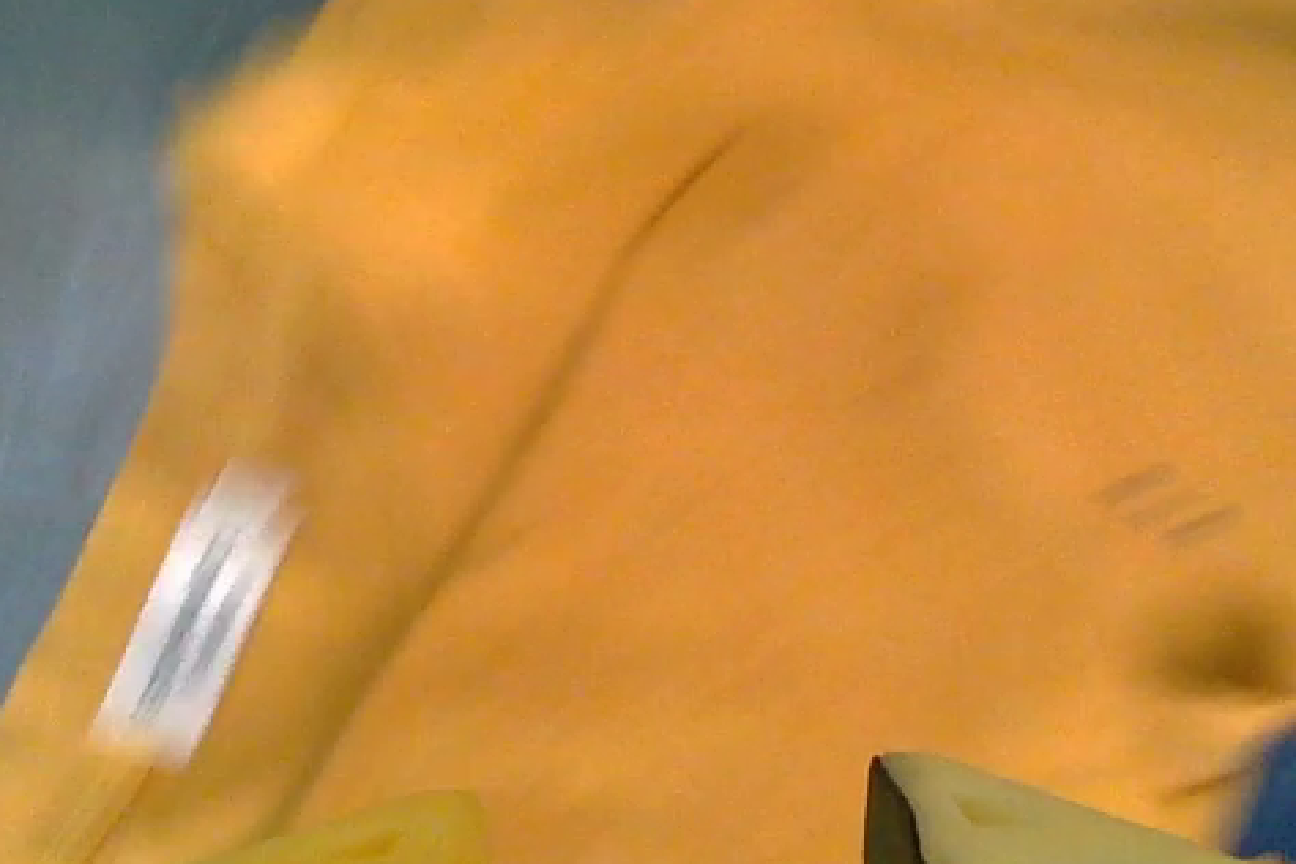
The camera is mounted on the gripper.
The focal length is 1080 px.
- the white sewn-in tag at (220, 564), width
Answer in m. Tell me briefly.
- I'd say 0.017 meters.
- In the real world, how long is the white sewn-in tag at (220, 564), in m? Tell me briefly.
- 0.051 meters.
